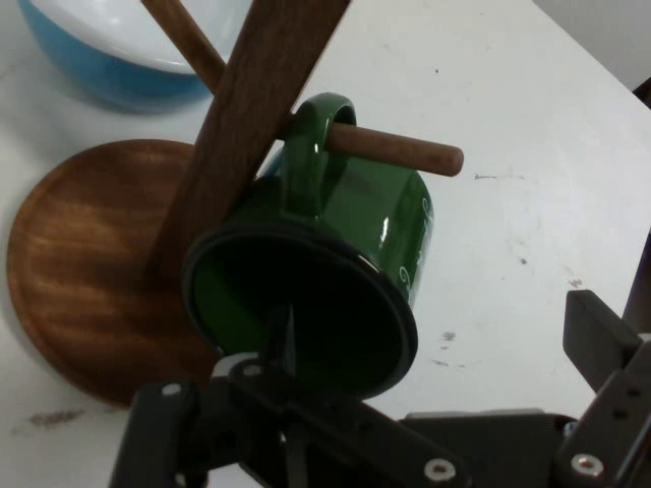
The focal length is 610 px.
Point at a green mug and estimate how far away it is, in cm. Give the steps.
Pixel: (327, 238)
Edges: (245, 195), (414, 325)
Size in pixels = sqrt((414 - 245)**2 + (325 - 195)**2) = 213 px
Actual size ~ 7.7 cm
Distance from the camera = focal length * actual size / size in pixels = 610 * 7.7 / 213 = 22.1 cm
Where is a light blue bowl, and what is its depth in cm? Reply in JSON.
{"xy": [138, 81], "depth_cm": 30.7}
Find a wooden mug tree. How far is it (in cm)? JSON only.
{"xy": [105, 231], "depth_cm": 29.9}
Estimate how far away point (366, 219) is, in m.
0.217
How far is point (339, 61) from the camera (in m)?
0.442
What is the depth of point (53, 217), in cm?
28.9
